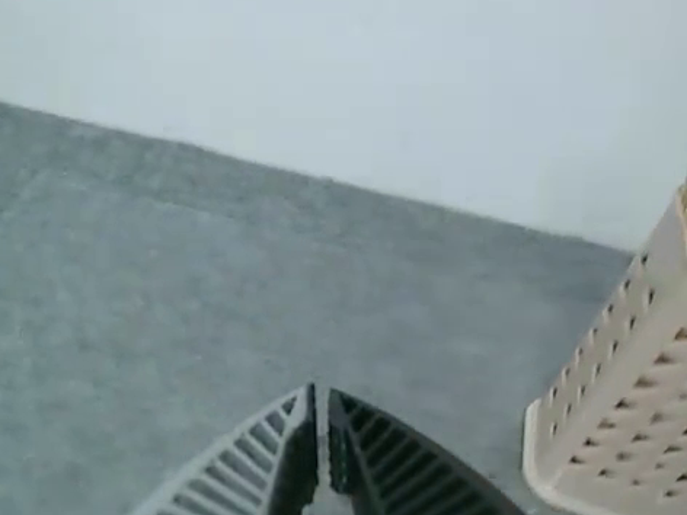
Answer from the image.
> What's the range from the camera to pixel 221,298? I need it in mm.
402 millimetres.
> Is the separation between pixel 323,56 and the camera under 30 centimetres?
No.
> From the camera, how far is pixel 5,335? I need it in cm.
34.4 centimetres.
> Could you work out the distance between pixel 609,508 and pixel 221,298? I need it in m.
0.246 metres.
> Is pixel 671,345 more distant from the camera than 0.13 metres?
Yes.
